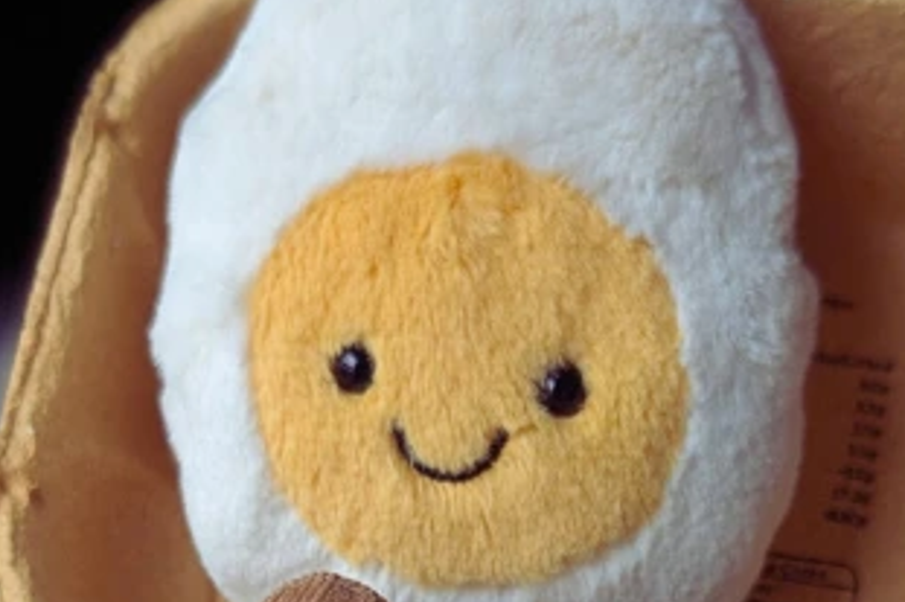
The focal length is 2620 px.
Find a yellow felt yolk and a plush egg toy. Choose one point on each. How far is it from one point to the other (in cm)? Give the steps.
Yellow felt yolk: pixel (467, 370), depth: about 31.2 cm
Plush egg toy: pixel (493, 330), depth: about 31.2 cm
Difference in the image plane: about 0.6 cm
Depth difference = 31.2 - 31.2 = 0.0 cm
Distance = sqrt(difference in the image plane^2 + depth difference^2) = sqrt(0.6^2 + 0.0^2) = 0.6 cm
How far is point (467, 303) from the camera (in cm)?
31.1
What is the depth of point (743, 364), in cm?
31.6
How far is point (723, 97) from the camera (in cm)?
31.6
